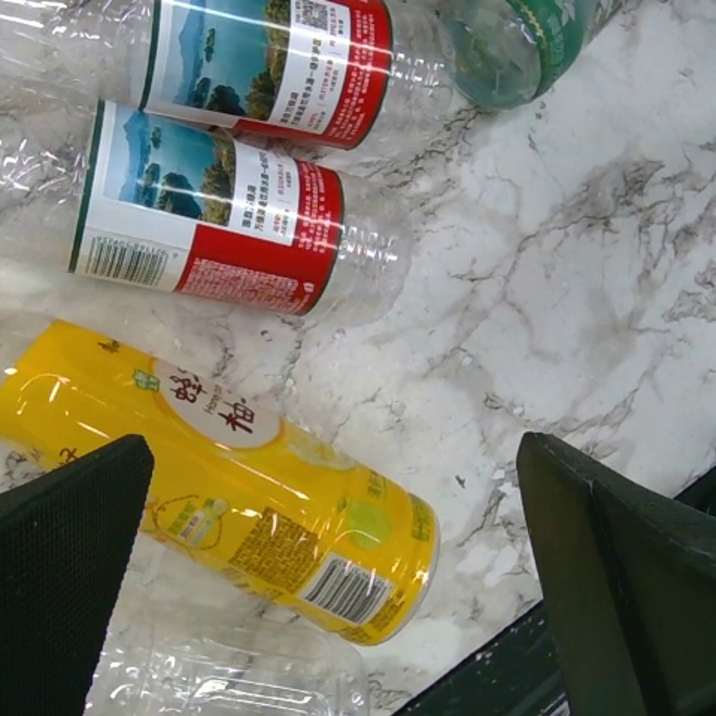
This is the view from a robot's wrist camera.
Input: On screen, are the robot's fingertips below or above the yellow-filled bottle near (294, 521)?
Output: In the shot, the robot's fingertips are above the yellow-filled bottle near (294, 521).
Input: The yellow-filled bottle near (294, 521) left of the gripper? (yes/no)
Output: yes
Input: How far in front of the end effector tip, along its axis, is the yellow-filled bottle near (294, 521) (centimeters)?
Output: Something like 2.6 cm.
